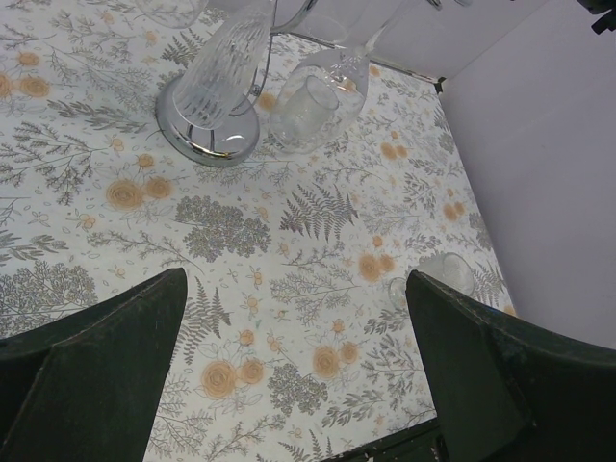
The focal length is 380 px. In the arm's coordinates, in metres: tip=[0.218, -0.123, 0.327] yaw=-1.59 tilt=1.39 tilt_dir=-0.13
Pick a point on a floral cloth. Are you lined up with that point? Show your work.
Floral cloth: pixel (295, 366)
Spot straight below the gripper: (138, 370)
Error right in the picture ≈ 0.186 m
Error up in the picture ≈ 0.020 m
Picture right, in the arm's axes = (cos(yaw), sin(yaw)) = (cos(-1.59), sin(-1.59)) = (-0.019, -1.000)
Picture up, in the arm's axes = (-sin(yaw), cos(yaw)) = (1.000, -0.019)
Move = error right × picture right + error up × picture up = 0.186 × (-0.019, -1.000) + 0.020 × (1.000, -0.019) = (0.016, -0.186) m
Target = tip + move = (0.218, -0.123) + (0.016, -0.186) = (0.234, -0.309) m
Distance to move = √(0.016² + (-0.186)²) = 0.187 m
Lined up (within 0.02 m)? 0.187 ≥ 0.02, so no
